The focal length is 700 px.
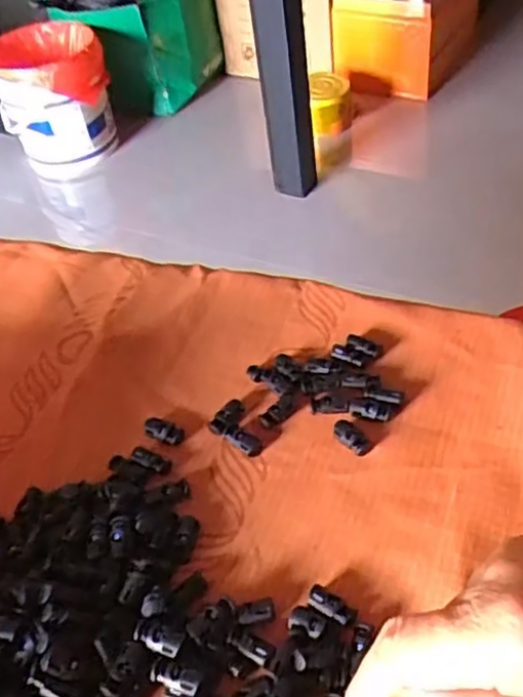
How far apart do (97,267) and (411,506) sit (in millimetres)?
352

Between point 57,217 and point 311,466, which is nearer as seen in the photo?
point 311,466

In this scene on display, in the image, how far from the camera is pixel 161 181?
1614mm

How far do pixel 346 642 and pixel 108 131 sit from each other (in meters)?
1.503

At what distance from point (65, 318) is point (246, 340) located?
0.502 ft

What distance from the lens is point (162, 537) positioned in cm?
41.4

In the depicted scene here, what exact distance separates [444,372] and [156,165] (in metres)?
1.300

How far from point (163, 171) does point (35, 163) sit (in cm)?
30.8

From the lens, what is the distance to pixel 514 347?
49.3 cm

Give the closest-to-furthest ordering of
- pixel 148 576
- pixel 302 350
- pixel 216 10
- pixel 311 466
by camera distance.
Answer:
pixel 148 576
pixel 311 466
pixel 302 350
pixel 216 10

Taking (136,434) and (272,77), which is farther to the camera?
(272,77)

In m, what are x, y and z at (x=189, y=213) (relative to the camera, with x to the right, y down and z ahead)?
(-0.163, -0.307, 1.596)

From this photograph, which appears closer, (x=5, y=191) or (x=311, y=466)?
(x=311, y=466)

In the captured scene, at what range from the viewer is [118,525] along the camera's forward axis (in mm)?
415

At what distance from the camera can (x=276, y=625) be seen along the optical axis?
1.232 feet

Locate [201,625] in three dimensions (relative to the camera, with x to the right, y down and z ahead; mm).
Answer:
(-31, 146, 368)

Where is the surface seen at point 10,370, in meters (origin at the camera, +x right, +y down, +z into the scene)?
(-0.194, 0.017, 0.553)

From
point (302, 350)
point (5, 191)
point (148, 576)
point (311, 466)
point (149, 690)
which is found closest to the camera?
point (149, 690)

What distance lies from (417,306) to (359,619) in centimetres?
25.5

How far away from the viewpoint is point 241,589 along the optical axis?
1.298 feet

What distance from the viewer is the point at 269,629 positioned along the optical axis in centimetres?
37.4

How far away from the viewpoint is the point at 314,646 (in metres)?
0.358

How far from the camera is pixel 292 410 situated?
1.570ft
